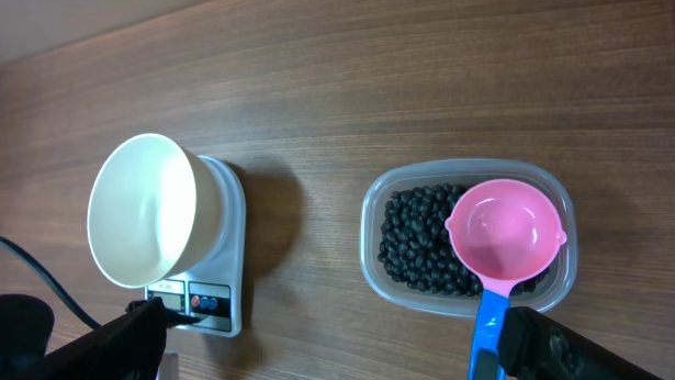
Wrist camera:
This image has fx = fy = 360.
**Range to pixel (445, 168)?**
approx. 29.3 cm

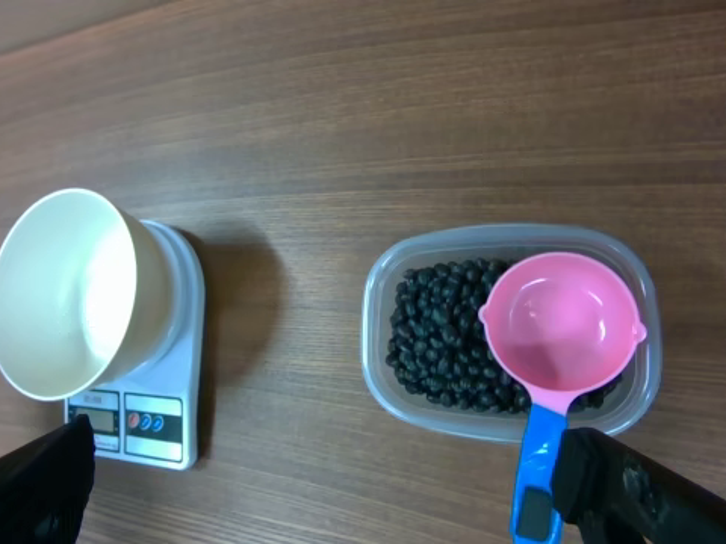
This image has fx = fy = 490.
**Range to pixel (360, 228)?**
approx. 40.1 cm

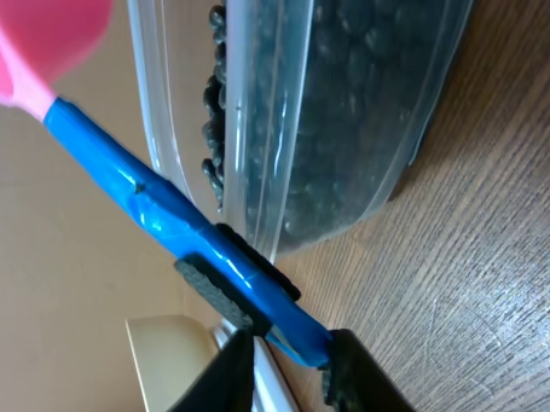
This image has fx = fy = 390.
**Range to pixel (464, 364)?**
approx. 13.6 cm

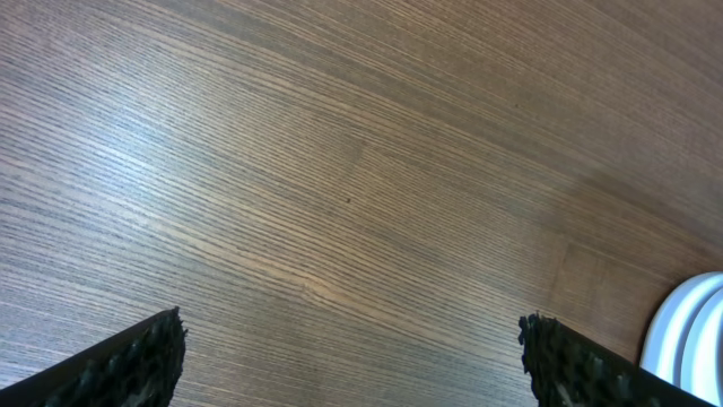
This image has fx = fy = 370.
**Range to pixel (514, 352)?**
approx. 24.1 cm

